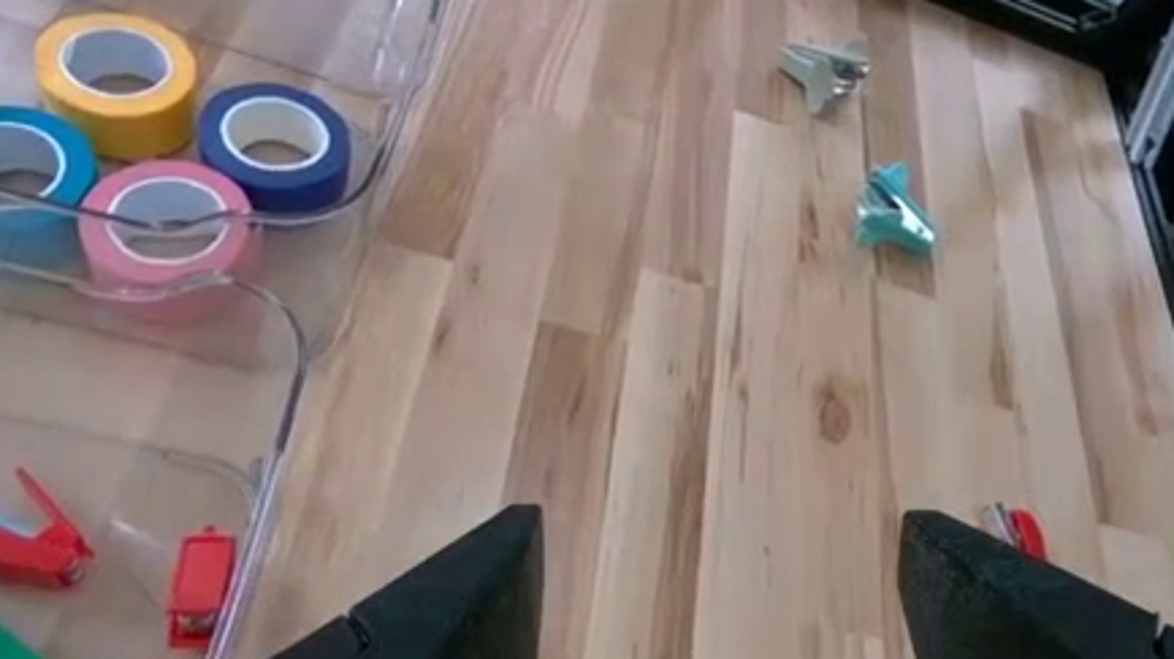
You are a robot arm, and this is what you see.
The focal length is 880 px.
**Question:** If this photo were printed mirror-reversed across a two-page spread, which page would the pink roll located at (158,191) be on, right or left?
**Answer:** right

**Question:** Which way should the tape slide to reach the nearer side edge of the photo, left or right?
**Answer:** left

